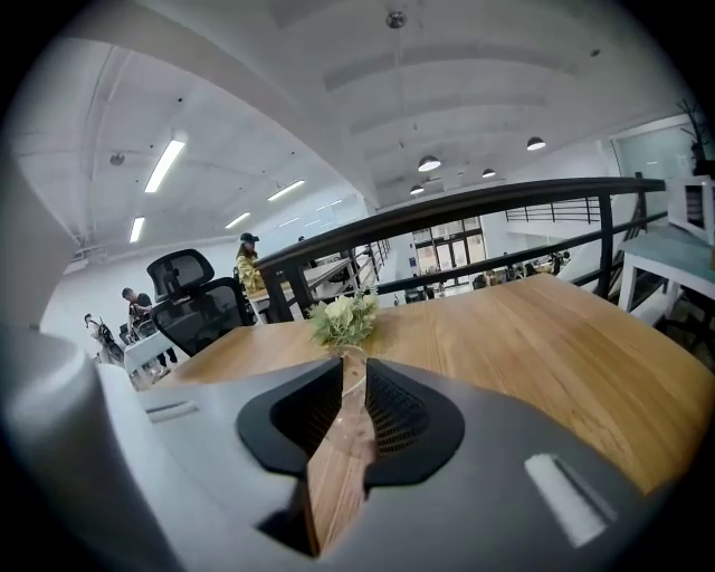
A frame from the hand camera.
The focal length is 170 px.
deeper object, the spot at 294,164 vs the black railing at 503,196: the spot at 294,164
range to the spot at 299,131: 1.33 metres
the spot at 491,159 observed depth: 4.51 metres
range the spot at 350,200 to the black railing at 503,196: 5.25 metres
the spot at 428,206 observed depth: 0.48 metres
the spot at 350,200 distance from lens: 5.06 metres
